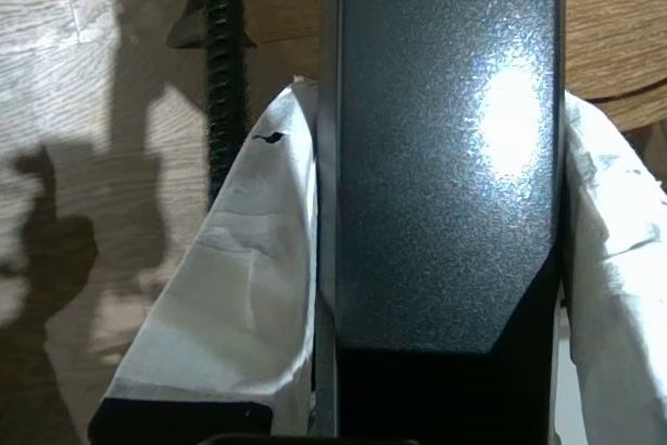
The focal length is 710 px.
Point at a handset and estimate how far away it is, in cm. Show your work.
Pixel: (447, 69)
Endpoints: (316, 121), (561, 121)
Apparent span = 561 - 316 = 245 px
Actual span ~ 3.4 cm
Depth = focal length * actual span / apparent span = 710 * 3.4 / 245 = 9.9 cm
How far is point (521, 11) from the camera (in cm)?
9.8
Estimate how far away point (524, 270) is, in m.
0.09
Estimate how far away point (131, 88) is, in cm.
85.0
